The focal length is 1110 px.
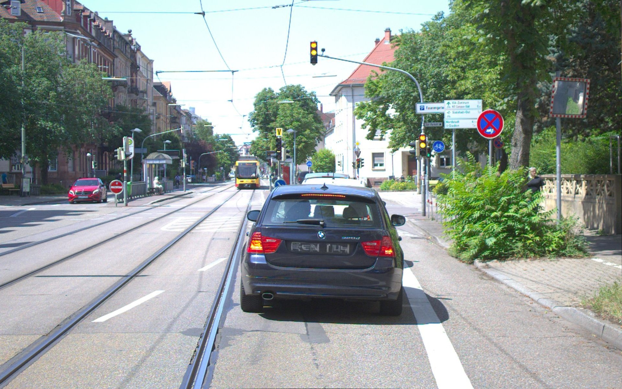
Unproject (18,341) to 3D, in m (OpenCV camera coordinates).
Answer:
(-2.69, 1.39, 10.31)

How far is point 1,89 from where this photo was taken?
67.4m

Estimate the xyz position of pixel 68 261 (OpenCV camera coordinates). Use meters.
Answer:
(-4.32, 1.26, 19.93)

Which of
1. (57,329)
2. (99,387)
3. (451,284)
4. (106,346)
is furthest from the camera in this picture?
(451,284)

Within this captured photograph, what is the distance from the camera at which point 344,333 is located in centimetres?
1095

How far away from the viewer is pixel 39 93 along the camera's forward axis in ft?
239

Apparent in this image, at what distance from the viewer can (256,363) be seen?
359 inches

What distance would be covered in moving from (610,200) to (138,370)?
2056 centimetres

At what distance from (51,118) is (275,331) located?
6988 cm

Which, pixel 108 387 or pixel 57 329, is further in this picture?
pixel 57 329

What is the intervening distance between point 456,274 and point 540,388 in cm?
1032

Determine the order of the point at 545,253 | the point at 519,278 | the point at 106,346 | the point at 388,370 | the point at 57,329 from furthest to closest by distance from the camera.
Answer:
the point at 545,253, the point at 519,278, the point at 57,329, the point at 106,346, the point at 388,370

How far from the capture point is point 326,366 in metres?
8.97

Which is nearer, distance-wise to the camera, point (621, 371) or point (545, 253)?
point (621, 371)

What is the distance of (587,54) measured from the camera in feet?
77.1

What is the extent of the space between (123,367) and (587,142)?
2219cm

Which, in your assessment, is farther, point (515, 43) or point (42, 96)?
point (42, 96)

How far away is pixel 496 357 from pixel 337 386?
7.08 ft

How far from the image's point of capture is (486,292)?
1561cm

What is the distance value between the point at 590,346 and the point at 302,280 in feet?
9.52

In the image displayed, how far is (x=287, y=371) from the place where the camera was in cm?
873

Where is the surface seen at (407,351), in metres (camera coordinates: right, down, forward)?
(0.88, 1.42, 9.90)

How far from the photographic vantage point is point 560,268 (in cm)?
1897
